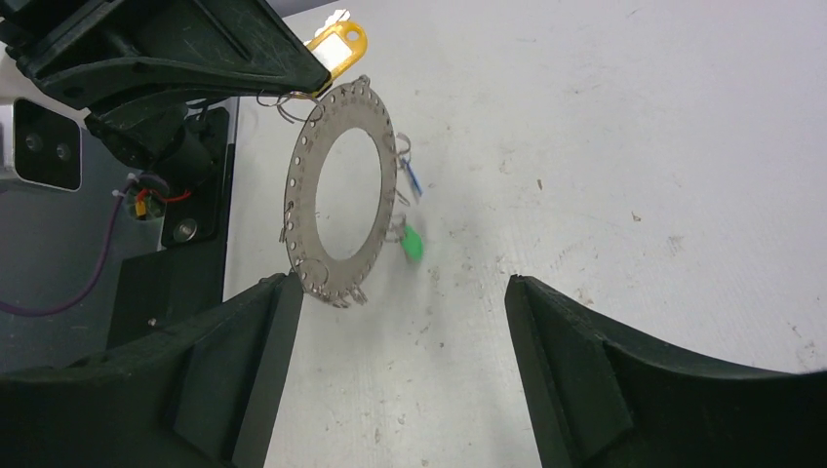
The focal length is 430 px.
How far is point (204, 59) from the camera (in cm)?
19.4
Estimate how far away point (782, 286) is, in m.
0.333
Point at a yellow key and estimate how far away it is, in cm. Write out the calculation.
Position in the image: (335, 47)
Edges: (318, 59), (359, 25)
Apparent span = √((359 - 318)² + (59 - 25)²) = 53 px
Physical span ≈ 2.7 cm
Distance = focal length · physical span / apparent span = 430 · 2.7 / 53 = 21.9 cm
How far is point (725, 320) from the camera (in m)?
0.332
